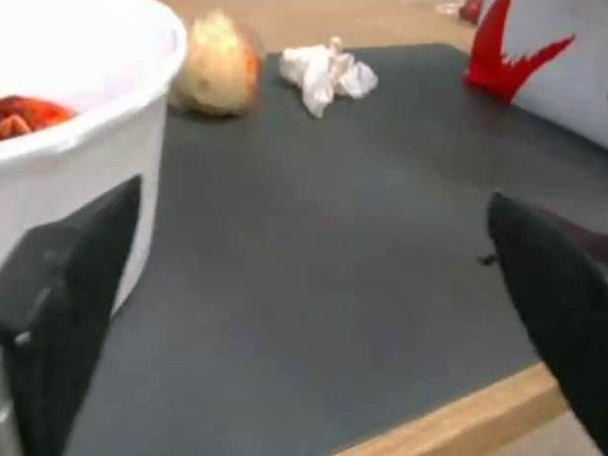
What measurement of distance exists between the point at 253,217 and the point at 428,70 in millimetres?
348

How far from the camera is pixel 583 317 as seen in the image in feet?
0.316

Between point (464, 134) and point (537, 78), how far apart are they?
94mm

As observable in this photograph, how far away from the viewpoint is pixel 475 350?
249mm

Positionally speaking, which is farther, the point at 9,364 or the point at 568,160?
the point at 568,160

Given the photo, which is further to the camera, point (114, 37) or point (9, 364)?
point (114, 37)

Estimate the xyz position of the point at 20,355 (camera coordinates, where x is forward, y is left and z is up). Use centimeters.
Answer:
(7.4, 4.6, -1.5)

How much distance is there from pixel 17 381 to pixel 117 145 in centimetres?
11.8

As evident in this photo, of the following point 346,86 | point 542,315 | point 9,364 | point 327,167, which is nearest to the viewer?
point 9,364

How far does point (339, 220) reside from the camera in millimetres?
319

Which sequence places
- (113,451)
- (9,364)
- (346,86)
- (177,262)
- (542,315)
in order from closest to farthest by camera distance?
(9,364)
(542,315)
(113,451)
(177,262)
(346,86)

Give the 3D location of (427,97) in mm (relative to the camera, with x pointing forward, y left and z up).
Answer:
(506, -128, 104)

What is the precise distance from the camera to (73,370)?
0.090m

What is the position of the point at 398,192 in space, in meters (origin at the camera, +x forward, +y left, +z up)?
(0.355, -0.069, 0.020)

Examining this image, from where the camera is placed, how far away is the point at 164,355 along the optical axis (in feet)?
0.718

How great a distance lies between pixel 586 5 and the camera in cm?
40.5

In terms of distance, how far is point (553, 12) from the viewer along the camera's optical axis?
0.434 metres

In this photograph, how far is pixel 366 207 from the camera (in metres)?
0.335

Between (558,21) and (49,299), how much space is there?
46.8 cm

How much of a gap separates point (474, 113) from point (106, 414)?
16.32 inches

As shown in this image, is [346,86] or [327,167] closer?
[327,167]

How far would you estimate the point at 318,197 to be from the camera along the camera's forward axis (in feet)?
1.102

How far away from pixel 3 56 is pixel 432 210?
11.18 inches
